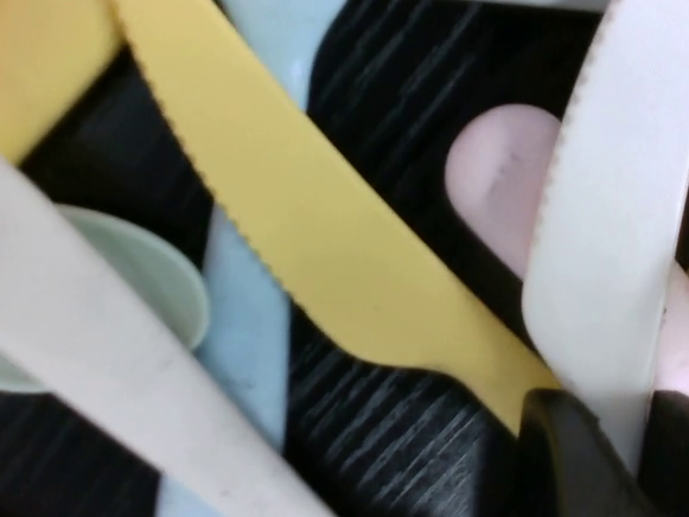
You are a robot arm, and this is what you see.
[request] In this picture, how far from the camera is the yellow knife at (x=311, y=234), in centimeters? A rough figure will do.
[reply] Looks like 11 centimeters.
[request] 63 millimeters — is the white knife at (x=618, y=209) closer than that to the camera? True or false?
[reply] False
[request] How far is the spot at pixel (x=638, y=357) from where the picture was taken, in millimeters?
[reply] I'd say 108 millimeters.
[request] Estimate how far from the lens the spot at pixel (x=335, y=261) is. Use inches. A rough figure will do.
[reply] About 5 inches from the camera.
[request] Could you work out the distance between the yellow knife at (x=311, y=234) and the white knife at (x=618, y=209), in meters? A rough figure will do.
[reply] Approximately 0.05 meters.
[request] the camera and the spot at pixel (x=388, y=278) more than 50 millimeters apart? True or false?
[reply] True
